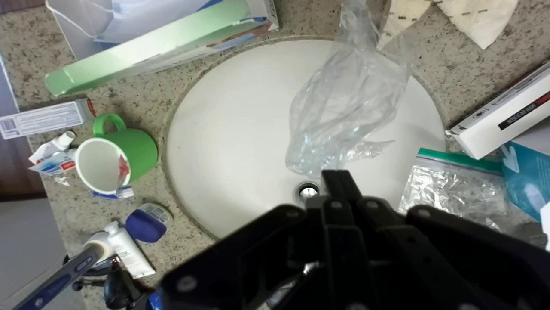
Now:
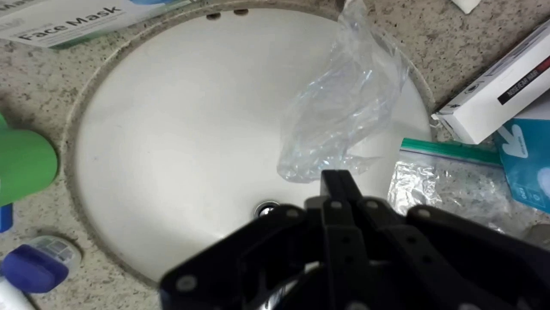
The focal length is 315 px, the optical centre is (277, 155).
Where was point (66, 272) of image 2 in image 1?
[165, 229]
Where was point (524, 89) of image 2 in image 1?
[521, 119]
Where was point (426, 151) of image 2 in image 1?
[438, 159]
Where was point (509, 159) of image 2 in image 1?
[508, 170]
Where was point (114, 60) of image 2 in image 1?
[197, 79]
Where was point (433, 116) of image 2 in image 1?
[446, 132]
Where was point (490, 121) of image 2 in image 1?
[489, 143]
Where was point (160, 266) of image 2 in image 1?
[224, 229]
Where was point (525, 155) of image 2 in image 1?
[517, 170]
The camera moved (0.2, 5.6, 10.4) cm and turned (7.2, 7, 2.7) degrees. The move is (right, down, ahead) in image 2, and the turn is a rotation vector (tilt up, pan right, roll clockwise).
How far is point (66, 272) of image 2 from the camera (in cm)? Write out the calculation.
In image 1: (165, 229)
Lens distortion: small
With the camera's turn undone = (165, 229) rotated by (-7.2, -7, -2.7) degrees = (119, 284)
Parallax in x = 119 - 66 = 53 px
Pixels from centre = 119 - 277 = -158 px
Depth = (focal length * move right - pixels from centre * move ahead) / parallax = (315 * 0.2 - (-158) * 10.4) / 53 = (63 - (-1643.2)) / 53 = 1706.2 / 53 = 32.2 cm
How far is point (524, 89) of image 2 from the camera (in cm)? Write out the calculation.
In image 1: (521, 119)
Lens distortion: small
With the camera's turn undone = (521, 119) rotated by (-7.2, -7, -2.7) degrees = (462, 150)
Parallax in x = 462 - 524 = -62 px
Pixels from centre = 462 - 277 = 185 px
Depth = (focal length * move right - pixels from centre * move ahead) / parallax = (315 * 0.2 - 185 * 10.4) / (-62) = (63 - 1924) / (-62) = -1861 / (-62) = 30.0 cm
